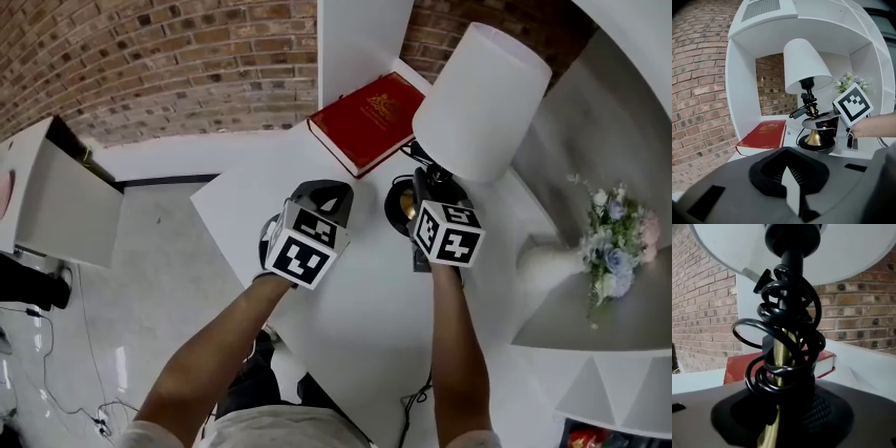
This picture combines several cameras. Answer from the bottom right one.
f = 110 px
Q1. Could you figure out which of the surface at (716, 325) and the brass stem at (778, 358) is farther away?
(1) the brass stem at (778, 358)
(2) the surface at (716, 325)
A1. 2

Q2. Less than 13 cm between the lens and the surface at (834, 357)?
(1) No
(2) Yes
A2. 1

Q3. Tell me the distance between the camera and the surface at (691, 287).
(1) 66 cm
(2) 131 cm
A3. 1

Q4. How far does the surface at (704, 256) sit from the brass stem at (778, 358)?
(1) 165 cm
(2) 100 cm
A4. 2

